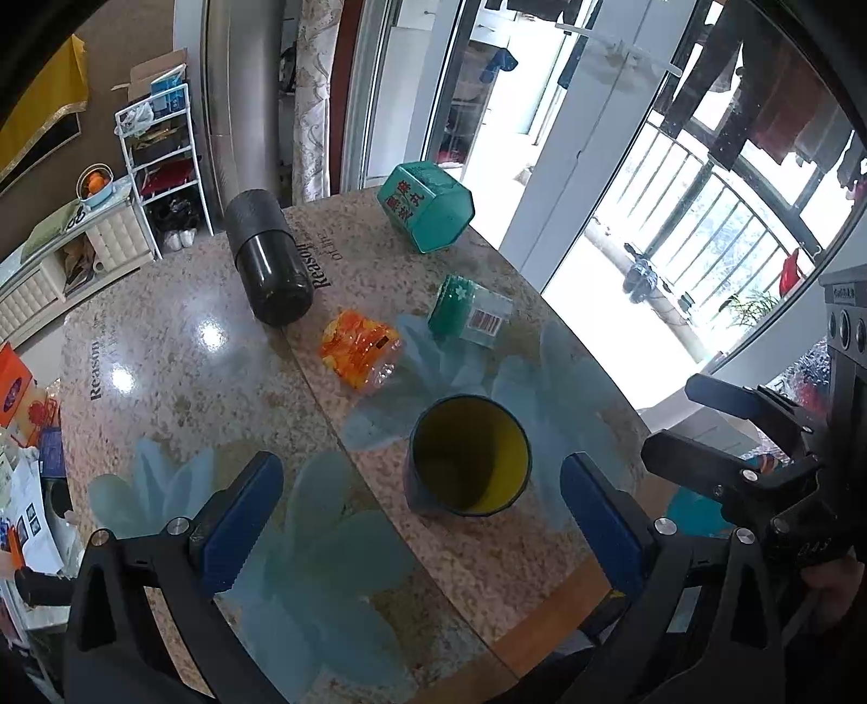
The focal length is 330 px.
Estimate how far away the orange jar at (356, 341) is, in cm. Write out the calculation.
Real span ≈ 5.8 cm
Endpoints: (333, 371), (374, 320)
Span in pixels = √((374 − 333)² + (371 − 320)²) = 65 px
Depth = focal length × real span ÷ span in pixels = 330 × 5.8 ÷ 65 = 29.4 cm
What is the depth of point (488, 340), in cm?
34.4
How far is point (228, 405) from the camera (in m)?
0.283
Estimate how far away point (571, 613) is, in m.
0.236
